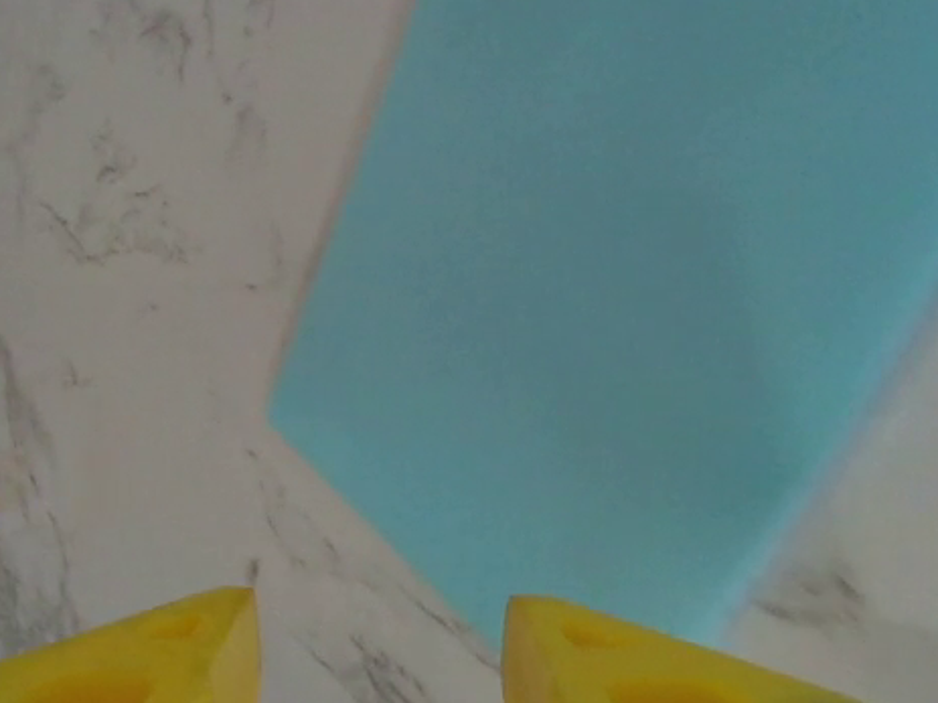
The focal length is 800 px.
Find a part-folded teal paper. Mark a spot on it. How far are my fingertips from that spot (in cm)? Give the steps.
Where the fingertips would meet: at (383, 632), depth ≈ 9.3 cm
Part-folded teal paper: at (699, 124), depth ≈ 11.7 cm
Forward = object depth - fingertip depth = 11.7 - 9.3 = 2.4 cm
Right of the fingertips ≈ 4.7 cm
Down from the fingertips ≈ -6.6 cm
Distance = sqrt(forward^2 + right^2 + down^2) = sqrt(2.4^2 + 4.7^2 + (-6.6)^2) = 8.5 cm
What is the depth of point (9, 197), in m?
0.269
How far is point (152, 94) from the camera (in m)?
0.213
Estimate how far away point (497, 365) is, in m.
0.140
